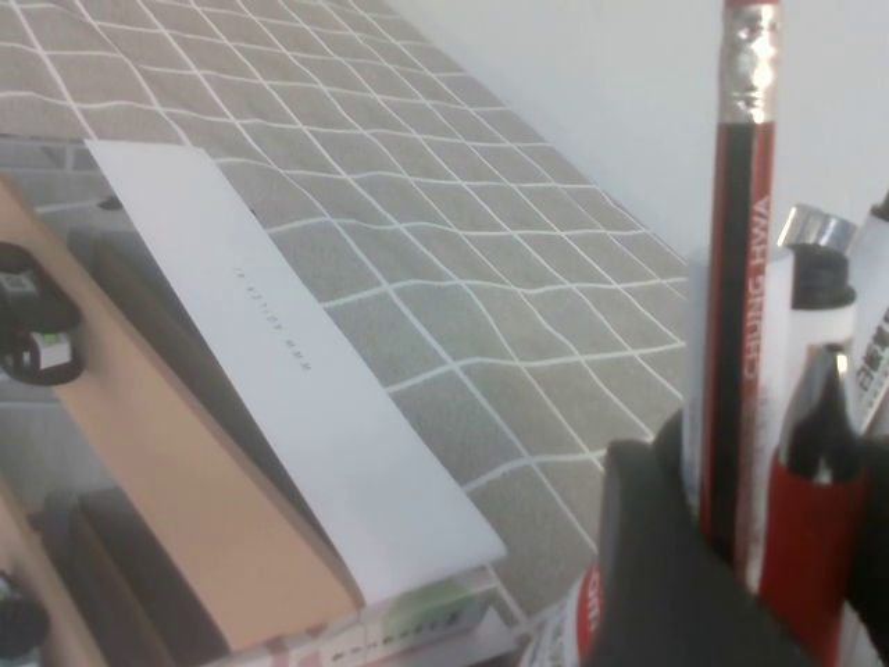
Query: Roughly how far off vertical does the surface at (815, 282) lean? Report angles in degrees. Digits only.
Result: 48
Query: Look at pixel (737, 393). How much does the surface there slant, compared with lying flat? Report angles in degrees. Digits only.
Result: 66
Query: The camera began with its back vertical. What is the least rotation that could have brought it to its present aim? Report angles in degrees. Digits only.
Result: 31
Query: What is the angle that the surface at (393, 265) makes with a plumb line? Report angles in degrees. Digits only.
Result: 90
